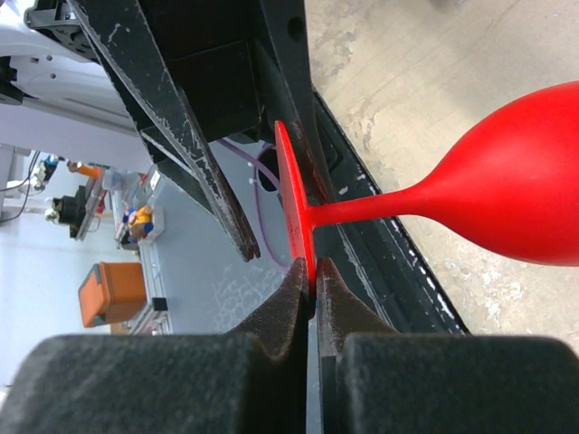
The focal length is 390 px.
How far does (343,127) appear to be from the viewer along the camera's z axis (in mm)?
480

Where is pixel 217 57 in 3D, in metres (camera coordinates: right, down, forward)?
(-0.032, -0.072, 0.180)

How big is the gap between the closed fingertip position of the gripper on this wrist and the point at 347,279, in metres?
0.29

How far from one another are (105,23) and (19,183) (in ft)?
3.59

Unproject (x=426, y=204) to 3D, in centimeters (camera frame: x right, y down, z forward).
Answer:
(5.2, -0.5, 14.5)

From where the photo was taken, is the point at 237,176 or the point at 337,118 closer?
the point at 337,118

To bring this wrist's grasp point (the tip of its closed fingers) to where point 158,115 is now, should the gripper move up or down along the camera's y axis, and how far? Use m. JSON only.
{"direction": "up", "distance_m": 0.055}

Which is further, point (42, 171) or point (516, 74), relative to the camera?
point (42, 171)

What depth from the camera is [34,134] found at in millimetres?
856

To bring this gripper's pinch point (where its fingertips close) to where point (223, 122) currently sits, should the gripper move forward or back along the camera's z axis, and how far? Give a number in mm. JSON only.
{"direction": "forward", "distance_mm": 58}

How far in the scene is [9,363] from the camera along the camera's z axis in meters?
2.08

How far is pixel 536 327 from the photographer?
0.28 meters

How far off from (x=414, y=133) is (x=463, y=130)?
54 mm

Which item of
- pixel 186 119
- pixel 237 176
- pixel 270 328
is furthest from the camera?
pixel 237 176

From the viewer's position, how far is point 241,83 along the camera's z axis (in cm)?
19.5

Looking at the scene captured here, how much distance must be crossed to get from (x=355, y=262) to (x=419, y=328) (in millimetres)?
101

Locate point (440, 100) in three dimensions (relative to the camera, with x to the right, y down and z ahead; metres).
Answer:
(0.148, -0.114, 0.377)

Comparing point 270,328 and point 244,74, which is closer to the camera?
point 270,328

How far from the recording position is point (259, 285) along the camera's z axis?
55.6cm

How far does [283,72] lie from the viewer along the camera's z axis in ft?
0.52

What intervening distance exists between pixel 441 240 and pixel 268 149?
1.018ft

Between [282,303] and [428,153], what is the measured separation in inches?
12.83

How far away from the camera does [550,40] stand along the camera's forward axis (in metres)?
0.30

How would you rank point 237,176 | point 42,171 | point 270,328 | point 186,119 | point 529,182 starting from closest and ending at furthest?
point 270,328, point 529,182, point 186,119, point 237,176, point 42,171

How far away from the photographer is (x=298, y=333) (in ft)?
0.26

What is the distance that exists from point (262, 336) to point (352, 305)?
0.03m

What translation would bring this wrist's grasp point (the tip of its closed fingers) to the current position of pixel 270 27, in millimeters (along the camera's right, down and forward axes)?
(-16, -91, 5)
